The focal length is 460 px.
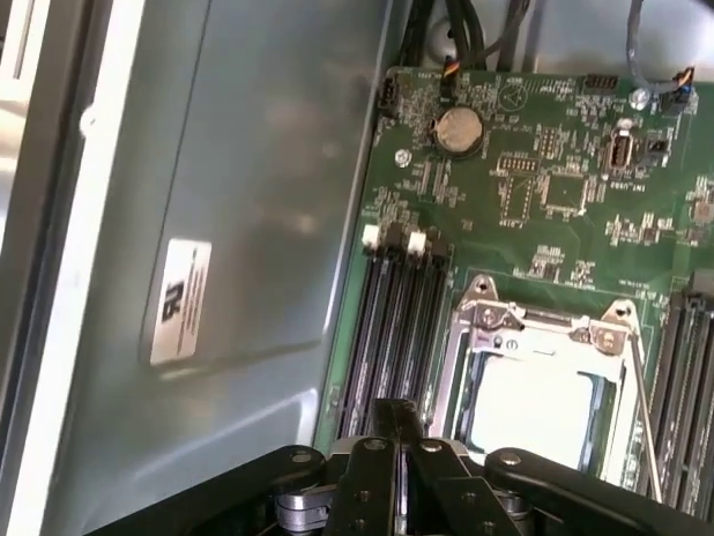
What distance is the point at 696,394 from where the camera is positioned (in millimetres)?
170

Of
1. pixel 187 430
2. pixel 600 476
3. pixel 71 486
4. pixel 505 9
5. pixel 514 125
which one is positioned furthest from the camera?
pixel 505 9

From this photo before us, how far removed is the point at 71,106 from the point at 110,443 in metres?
0.069

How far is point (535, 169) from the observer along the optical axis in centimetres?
19.5

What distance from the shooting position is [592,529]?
0.087 metres

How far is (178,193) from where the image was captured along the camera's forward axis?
0.104 metres

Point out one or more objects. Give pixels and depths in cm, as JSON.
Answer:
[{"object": "cpu", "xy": [530, 406], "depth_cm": 18.1}]

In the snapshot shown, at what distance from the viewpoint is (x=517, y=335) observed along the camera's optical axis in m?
0.185

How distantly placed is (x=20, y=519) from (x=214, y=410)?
6.5 cm

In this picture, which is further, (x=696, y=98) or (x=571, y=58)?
(x=571, y=58)

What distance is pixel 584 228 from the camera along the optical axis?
7.38 inches

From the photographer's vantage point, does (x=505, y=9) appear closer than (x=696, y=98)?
No

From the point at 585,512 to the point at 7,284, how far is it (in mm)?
112

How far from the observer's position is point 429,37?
0.228m

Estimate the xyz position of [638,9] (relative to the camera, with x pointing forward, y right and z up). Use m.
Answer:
(0.198, 0.123, 0.113)

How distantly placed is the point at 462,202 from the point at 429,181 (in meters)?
0.018

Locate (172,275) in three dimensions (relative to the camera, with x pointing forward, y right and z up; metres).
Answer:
(0.107, -0.043, -0.002)

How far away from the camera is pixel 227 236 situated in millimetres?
126
